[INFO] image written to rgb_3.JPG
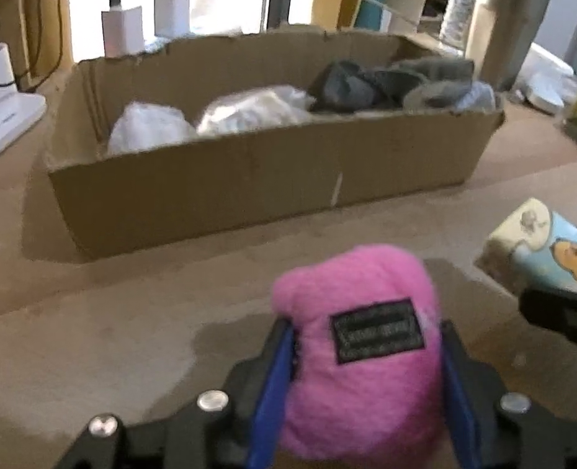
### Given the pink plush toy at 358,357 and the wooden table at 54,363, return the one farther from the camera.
The wooden table.

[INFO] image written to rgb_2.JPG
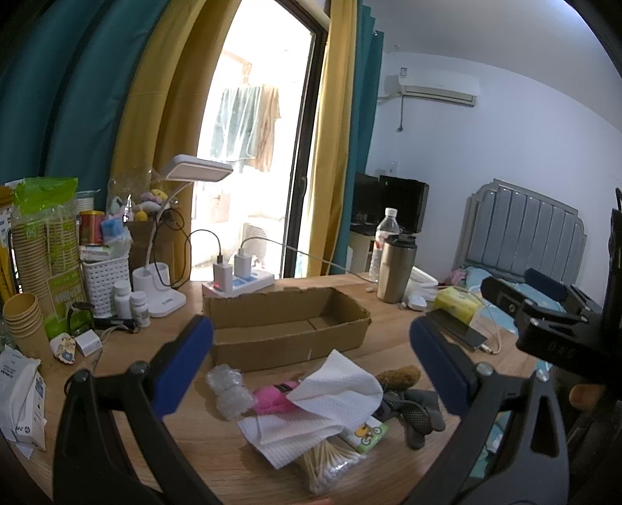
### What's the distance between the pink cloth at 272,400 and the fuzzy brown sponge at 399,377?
16.5 centimeters.

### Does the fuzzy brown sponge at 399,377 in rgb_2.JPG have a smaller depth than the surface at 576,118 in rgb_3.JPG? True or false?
True.

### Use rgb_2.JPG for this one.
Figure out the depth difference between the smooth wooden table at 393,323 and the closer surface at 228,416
26.9 centimeters.

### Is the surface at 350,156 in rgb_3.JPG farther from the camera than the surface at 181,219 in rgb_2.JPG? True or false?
False.

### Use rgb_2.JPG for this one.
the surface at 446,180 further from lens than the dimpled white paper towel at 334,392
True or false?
True.

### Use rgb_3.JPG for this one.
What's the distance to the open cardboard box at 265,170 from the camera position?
17.8 centimeters.

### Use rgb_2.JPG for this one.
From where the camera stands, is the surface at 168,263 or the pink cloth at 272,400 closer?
The pink cloth at 272,400.

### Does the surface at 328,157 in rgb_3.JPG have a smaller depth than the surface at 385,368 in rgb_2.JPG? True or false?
True.

